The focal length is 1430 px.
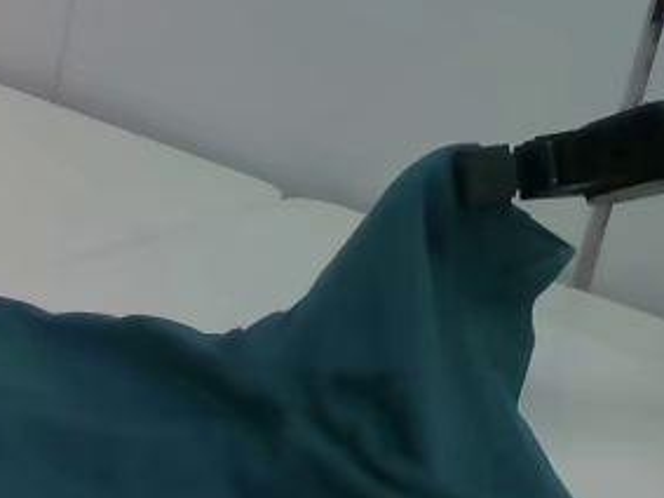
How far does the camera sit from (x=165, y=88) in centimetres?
93.2

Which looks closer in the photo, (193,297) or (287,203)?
(193,297)

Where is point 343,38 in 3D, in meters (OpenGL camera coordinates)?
(0.007, 0.129, -0.874)

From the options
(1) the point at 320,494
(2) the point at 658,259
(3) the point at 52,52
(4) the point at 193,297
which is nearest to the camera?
(1) the point at 320,494

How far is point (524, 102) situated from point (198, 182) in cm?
19.9

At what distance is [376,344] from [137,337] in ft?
0.357

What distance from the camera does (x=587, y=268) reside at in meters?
0.828

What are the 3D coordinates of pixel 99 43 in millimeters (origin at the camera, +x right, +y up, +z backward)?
(-153, 136, -947)

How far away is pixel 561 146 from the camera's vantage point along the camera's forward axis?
0.509 metres

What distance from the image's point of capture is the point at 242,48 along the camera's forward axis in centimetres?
90.3

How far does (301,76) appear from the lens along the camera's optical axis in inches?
35.02

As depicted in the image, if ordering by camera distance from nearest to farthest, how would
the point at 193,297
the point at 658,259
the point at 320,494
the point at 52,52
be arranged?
the point at 320,494
the point at 193,297
the point at 658,259
the point at 52,52

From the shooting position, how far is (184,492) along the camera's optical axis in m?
0.469

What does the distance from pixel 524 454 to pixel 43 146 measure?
447 mm

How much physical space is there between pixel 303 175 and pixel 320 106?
0.045m

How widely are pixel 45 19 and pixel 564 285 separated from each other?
0.391 meters

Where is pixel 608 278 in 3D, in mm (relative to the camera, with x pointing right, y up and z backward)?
(161, -17, -825)

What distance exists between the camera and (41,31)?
963mm

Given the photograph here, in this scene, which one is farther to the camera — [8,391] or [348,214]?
[348,214]

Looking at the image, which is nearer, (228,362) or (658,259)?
(228,362)

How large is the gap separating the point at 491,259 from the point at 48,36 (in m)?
0.520

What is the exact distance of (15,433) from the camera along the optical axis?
48.4 cm

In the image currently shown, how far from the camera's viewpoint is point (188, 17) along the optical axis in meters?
0.915
